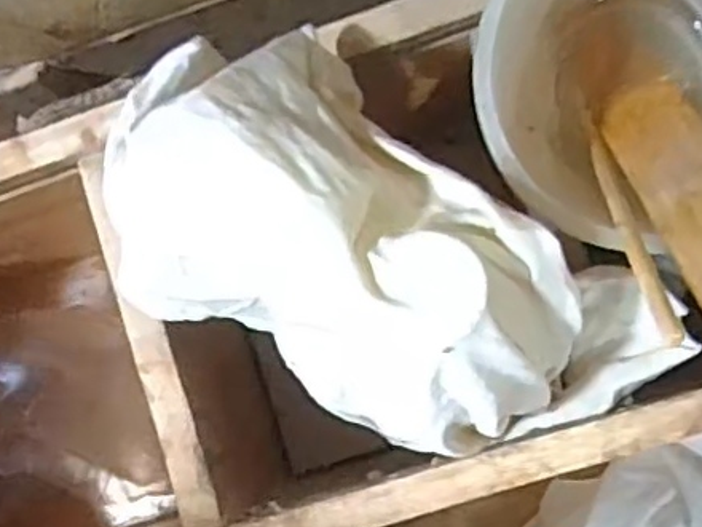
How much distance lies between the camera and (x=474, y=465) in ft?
1.138

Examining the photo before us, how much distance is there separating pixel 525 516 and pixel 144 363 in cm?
24.9

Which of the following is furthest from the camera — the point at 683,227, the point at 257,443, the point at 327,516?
the point at 257,443

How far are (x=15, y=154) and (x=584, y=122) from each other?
8.92 inches

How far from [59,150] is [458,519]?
0.298 m

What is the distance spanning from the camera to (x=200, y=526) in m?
0.365

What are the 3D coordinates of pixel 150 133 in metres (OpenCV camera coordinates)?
(-0.063, -0.040, 0.300)

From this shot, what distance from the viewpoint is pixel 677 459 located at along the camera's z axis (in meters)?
0.488

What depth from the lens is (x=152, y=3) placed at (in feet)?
1.197

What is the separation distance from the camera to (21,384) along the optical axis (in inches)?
20.18

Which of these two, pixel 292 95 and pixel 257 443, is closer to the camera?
pixel 292 95

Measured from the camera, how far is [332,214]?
0.905ft

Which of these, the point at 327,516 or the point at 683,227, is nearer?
the point at 683,227

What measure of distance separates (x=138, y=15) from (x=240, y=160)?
116 millimetres

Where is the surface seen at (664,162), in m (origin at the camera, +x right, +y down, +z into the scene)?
(0.106, -0.034, 0.326)

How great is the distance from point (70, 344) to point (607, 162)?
320 millimetres

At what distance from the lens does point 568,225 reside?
0.311 meters

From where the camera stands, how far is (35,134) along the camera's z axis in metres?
0.385

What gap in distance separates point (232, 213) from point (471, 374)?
0.089 m

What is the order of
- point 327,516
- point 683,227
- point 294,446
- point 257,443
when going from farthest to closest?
1. point 294,446
2. point 257,443
3. point 327,516
4. point 683,227

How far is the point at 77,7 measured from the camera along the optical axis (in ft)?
1.150

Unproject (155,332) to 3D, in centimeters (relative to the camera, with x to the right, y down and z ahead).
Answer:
(-7.7, 2.8, 37.4)
